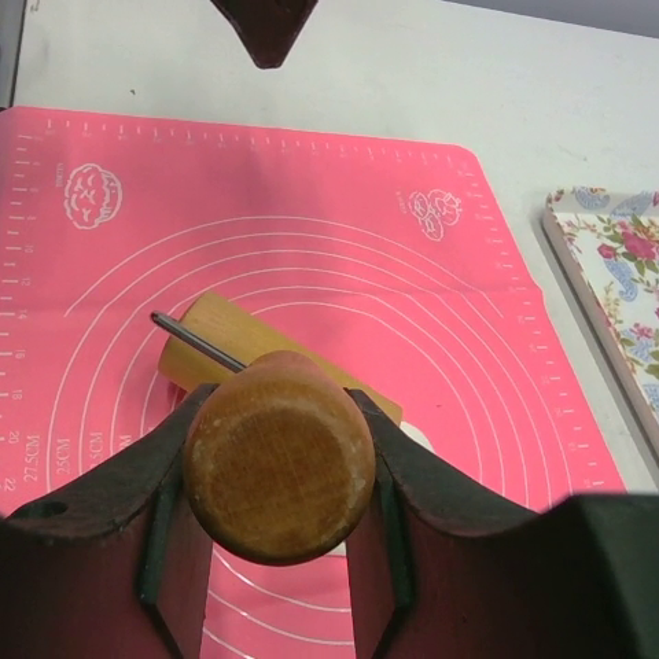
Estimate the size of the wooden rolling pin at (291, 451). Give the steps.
Real size ≈ 2.8 cm
Opposite edges: (209, 534), (348, 395)
Apparent size = √((348 - 209)² + (534 - 395)²) = 197 px
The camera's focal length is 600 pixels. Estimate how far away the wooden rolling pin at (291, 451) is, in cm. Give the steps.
Distance from the camera = focal length · real size / apparent size = 600 · 2.8 / 197 = 8.5 cm
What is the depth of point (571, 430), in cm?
30.6
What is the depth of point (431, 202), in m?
0.376
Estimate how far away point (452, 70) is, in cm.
47.0
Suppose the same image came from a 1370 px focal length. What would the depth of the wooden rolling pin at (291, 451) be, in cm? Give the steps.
Distance from the camera = focal length · real size / apparent size = 1370 · 2.8 / 197 = 19.5 cm
